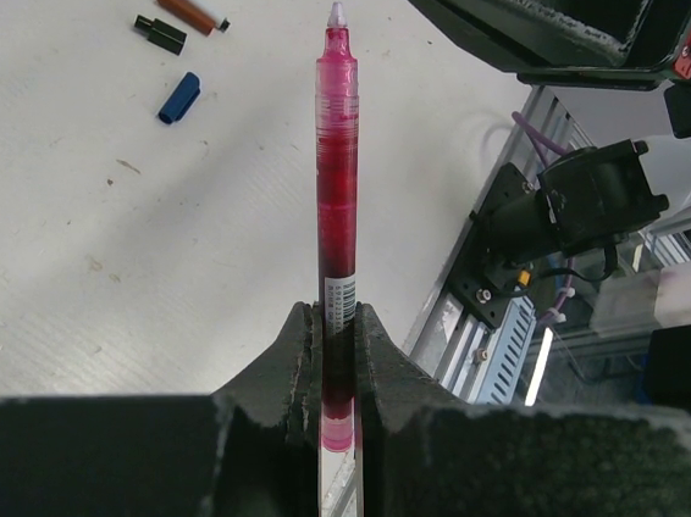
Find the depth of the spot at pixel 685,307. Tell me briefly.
Roughly 24.3 inches from the viewpoint.
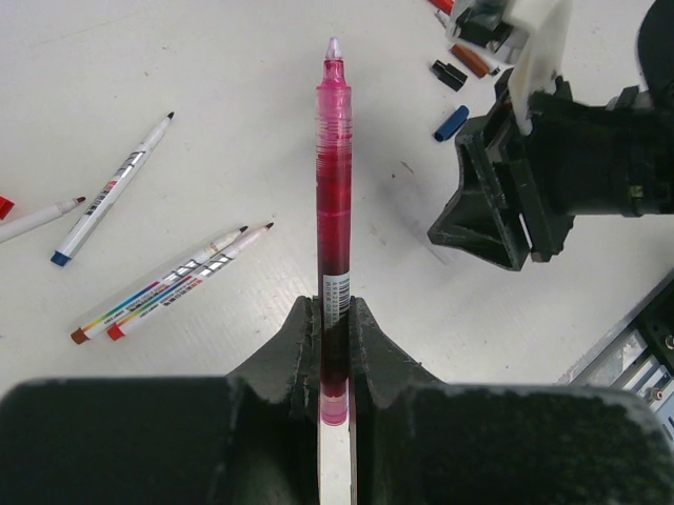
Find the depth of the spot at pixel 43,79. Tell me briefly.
Roughly 11.5 inches from the viewpoint.
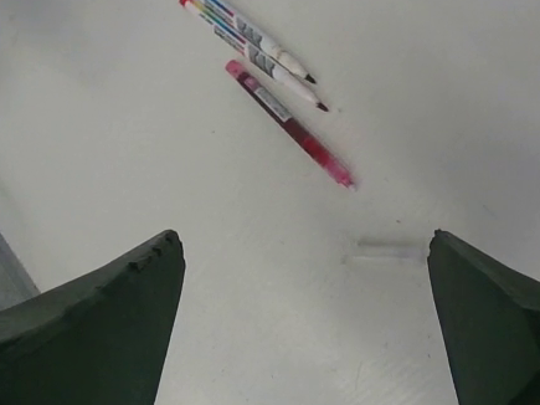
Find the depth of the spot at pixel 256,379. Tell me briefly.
Roughly 12.3 inches from the viewpoint.
